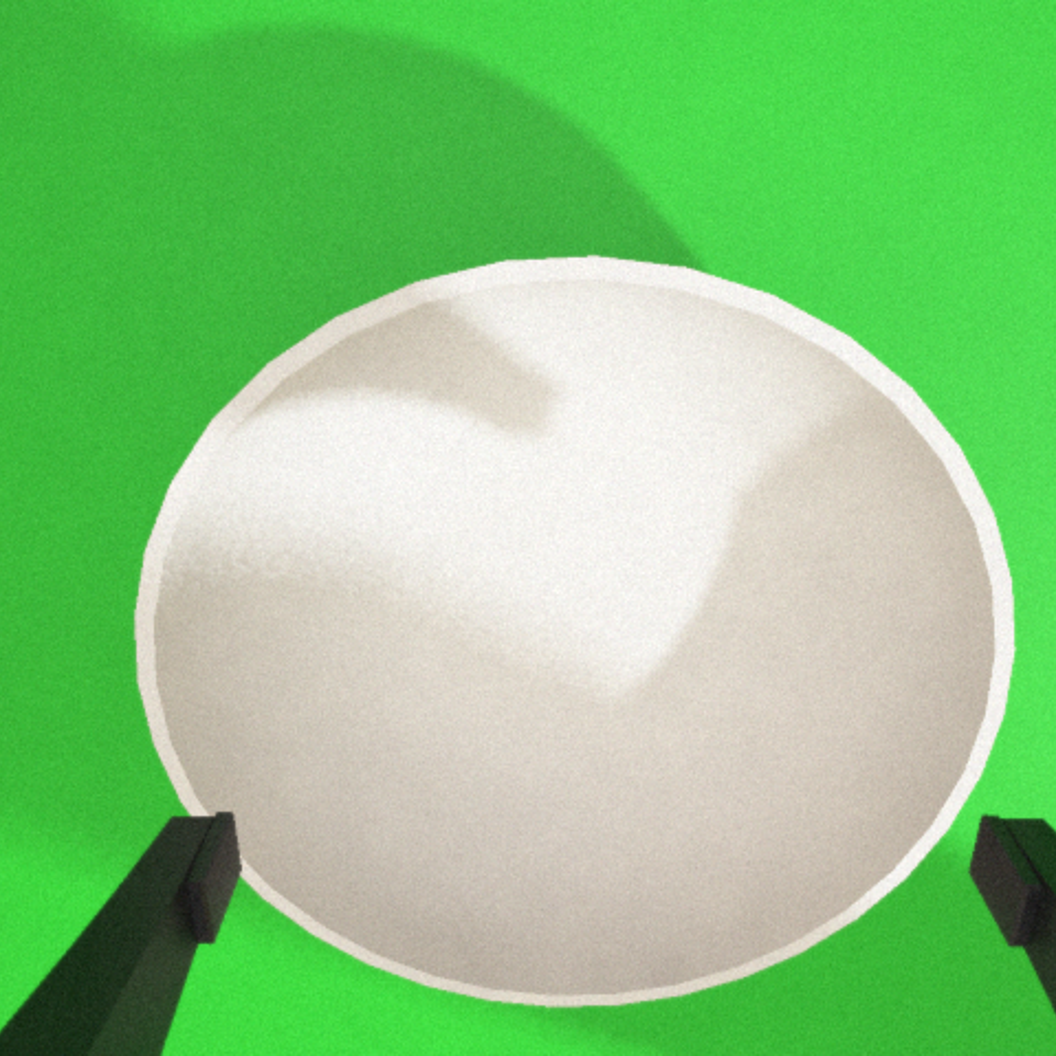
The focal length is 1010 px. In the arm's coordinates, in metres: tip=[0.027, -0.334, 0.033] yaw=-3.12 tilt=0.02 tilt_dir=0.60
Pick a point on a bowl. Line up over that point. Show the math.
Bowl: at (575, 630)
Spot straight below the gripper: (589, 607)
Error right in the picture ~ -0.003 m
Error up in the picture ~ -0.006 m
Picture right, in the arm's axes = (cos(yaw), sin(yaw)) = (cos(-3.12), sin(-3.12)) = (-1.000, -0.022)
Picture up, in the arm's axes = (-sin(yaw), cos(yaw)) = (0.022, -1.000)
Move = error right * picture right + error up * picture up = -0.003 * (-1.000, -0.022) + (-0.006) * (0.022, -1.000) = (0.003, 0.006) m
New position = tip + move = (0.027, -0.334) + (0.003, 0.006) = (0.030, -0.328) m
Length of the move = sqrt(0.003**2 + 0.006**2) = 0.007 m
Already lined up (within 0.02 m)? 0.007 < 0.02, so yes
